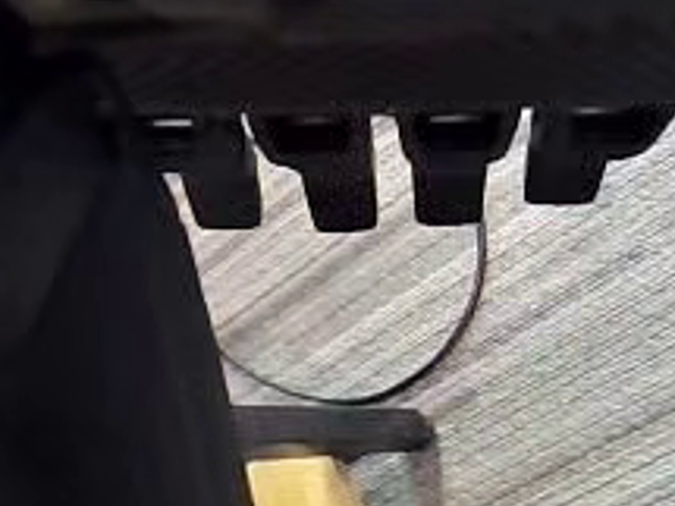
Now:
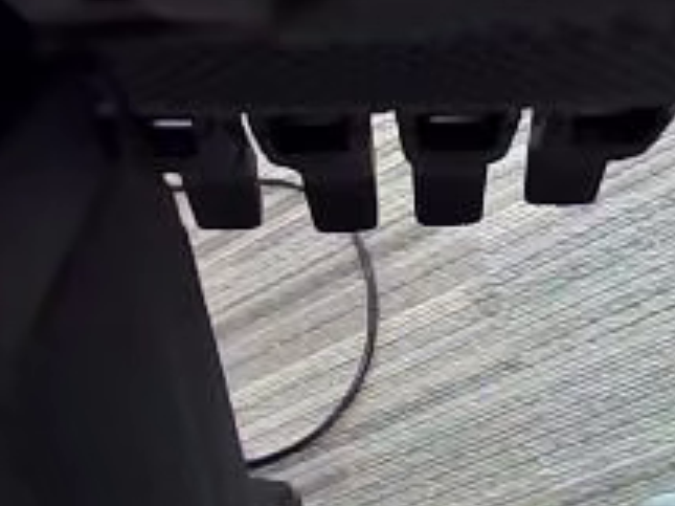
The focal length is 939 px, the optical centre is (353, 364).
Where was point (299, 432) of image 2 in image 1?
[421, 359]
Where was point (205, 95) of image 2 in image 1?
on the gripper
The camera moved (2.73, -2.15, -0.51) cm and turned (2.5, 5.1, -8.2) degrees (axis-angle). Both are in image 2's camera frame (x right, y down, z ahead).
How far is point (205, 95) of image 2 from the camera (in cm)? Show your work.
Same point in image 1: it moves with the camera, so can't triangulate
Depth: about 6.2 cm
